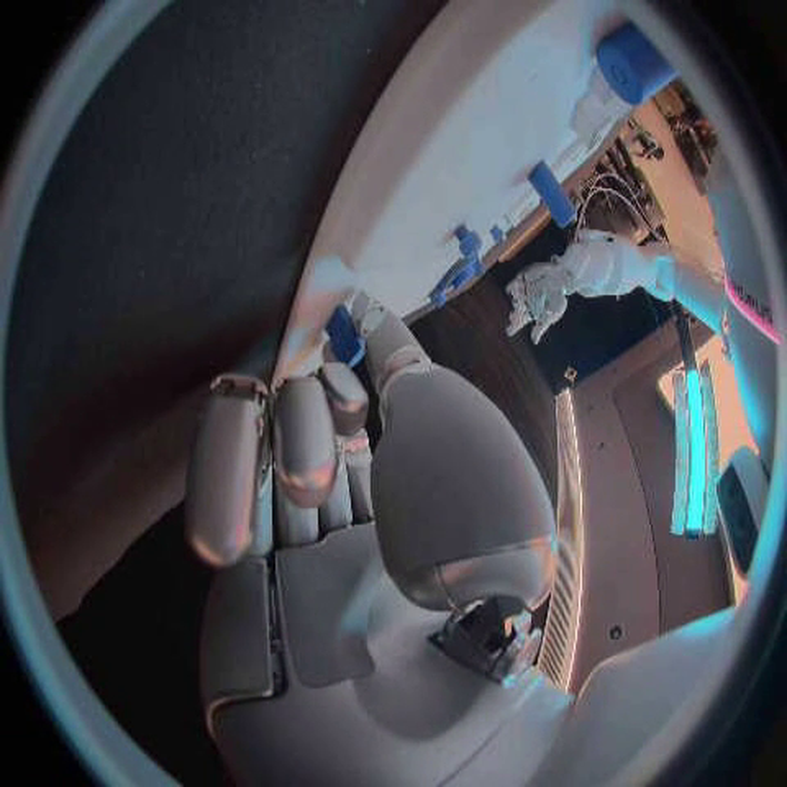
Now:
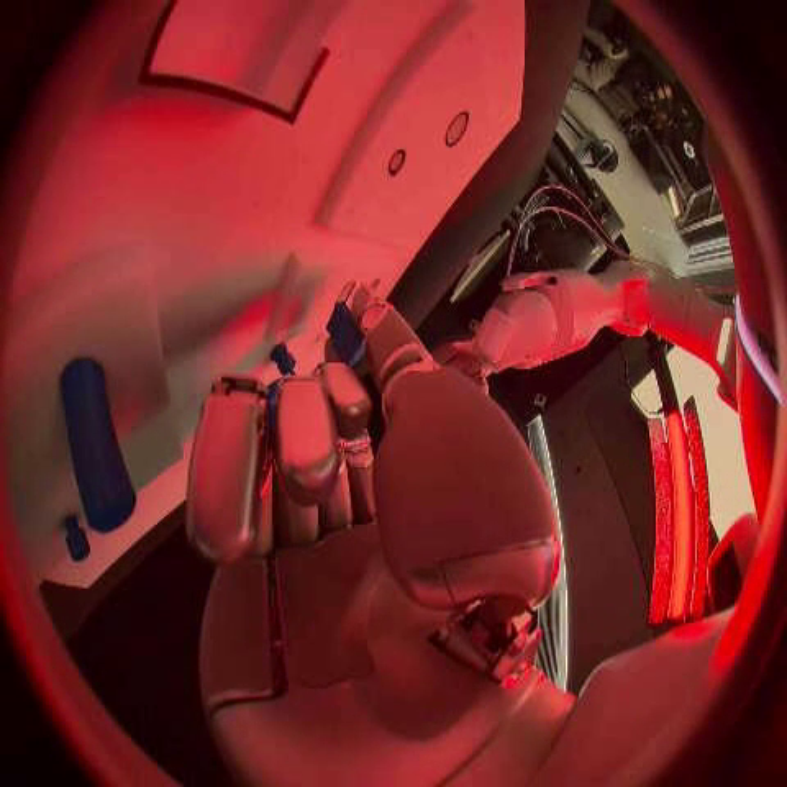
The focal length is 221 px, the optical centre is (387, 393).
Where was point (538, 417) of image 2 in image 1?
[567, 390]
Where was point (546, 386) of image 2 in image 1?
[578, 362]
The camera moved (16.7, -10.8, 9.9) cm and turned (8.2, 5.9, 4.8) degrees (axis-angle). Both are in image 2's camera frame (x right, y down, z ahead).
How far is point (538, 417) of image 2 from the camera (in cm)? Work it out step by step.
Match in image 1: (567, 390)
Lens distortion: too large to triangulate
Estimated depth ≈ 255.5 cm
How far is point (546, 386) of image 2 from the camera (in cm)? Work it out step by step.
Match in image 1: (578, 362)
Lens distortion: too large to triangulate
Estimated depth ≈ 247.7 cm
